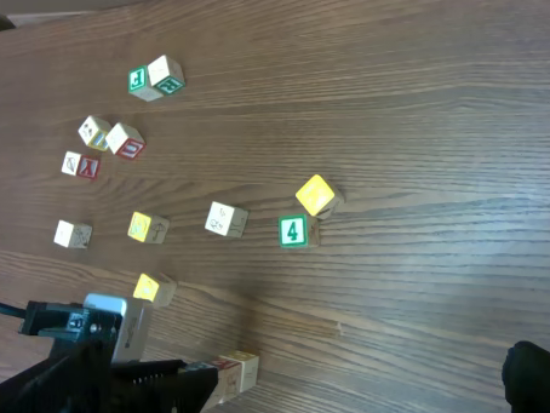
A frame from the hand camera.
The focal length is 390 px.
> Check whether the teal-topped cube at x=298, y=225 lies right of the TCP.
no
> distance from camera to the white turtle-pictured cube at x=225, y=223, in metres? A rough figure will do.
0.41
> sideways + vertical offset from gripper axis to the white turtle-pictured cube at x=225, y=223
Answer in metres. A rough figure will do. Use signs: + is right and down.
-0.10, 0.11
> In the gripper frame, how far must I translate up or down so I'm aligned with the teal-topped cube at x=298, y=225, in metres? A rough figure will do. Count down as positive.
0.09
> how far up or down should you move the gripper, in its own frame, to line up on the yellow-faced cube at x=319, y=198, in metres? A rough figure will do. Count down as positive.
0.07
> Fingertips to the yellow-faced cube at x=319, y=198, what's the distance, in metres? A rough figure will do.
0.28
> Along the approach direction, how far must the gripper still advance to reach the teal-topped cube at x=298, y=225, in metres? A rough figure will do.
0.26
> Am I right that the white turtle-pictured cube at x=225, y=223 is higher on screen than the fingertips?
yes
